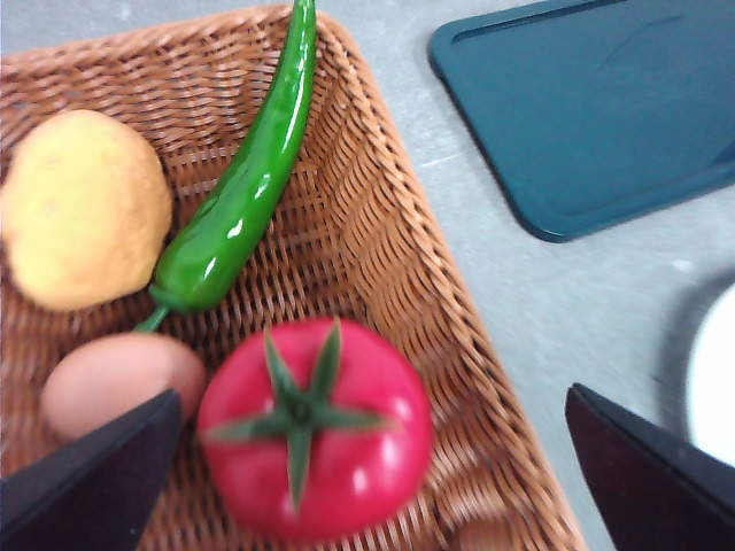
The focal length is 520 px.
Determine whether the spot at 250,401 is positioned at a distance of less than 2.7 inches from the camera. nope
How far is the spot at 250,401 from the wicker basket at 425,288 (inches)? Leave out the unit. 3.3
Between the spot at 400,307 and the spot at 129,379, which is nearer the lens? spot at 129,379
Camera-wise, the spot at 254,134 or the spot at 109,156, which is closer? spot at 109,156
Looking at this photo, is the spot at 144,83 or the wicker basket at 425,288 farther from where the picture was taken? spot at 144,83
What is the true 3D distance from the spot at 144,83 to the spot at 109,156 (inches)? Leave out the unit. 2.3
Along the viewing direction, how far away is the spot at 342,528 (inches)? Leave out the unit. 6.5
